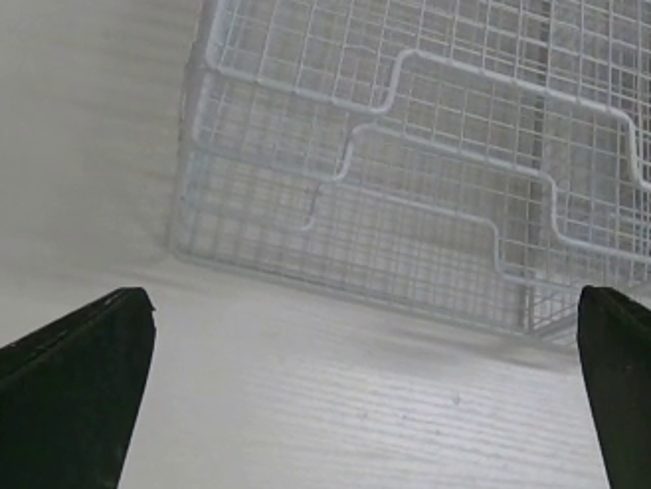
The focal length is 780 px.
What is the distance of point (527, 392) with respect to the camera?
1.497ft

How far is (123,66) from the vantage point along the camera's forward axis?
18.63 inches

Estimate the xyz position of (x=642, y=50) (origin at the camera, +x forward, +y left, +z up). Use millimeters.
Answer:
(552, -235, 144)

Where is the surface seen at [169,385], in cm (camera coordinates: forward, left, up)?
(41.7, 8.1, -7.3)

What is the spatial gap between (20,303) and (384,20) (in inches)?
11.34

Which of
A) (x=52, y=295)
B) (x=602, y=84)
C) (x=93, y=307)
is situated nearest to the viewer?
(x=93, y=307)

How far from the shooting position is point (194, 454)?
40.8 centimetres

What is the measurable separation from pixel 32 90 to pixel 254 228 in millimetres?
150

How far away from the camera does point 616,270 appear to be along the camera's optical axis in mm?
494

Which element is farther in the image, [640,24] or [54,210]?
[640,24]

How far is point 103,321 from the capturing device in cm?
13.0

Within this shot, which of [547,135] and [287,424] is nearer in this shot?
[287,424]

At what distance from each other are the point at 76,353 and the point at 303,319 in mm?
327

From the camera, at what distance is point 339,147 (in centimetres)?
48.5

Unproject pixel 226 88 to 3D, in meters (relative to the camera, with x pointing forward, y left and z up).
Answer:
(0.481, 0.060, 0.097)

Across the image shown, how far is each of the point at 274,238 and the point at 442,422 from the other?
0.143 metres

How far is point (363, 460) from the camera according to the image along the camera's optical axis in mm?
424

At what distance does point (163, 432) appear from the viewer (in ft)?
1.342

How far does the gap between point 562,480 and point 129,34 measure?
37.2 cm

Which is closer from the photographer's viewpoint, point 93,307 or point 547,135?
point 93,307

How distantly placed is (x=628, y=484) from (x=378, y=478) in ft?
1.053

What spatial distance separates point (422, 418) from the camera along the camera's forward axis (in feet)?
1.439

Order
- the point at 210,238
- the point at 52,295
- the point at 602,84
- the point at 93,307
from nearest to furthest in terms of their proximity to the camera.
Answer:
1. the point at 93,307
2. the point at 52,295
3. the point at 210,238
4. the point at 602,84
